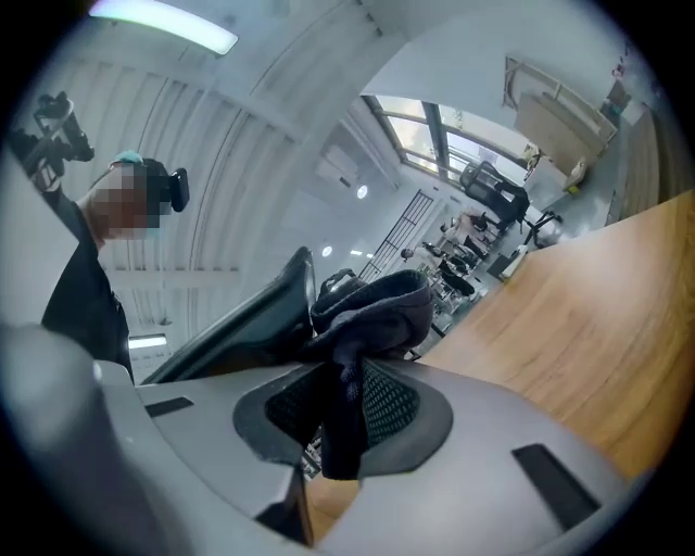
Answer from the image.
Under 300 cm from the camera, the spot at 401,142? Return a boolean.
False

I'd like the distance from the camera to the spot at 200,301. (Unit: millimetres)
1910 mm.

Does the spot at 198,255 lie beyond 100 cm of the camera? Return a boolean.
True

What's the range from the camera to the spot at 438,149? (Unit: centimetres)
330.3 cm.

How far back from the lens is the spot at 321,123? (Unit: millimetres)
1317 mm.

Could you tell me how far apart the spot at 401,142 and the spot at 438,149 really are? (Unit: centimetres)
151.5 cm.

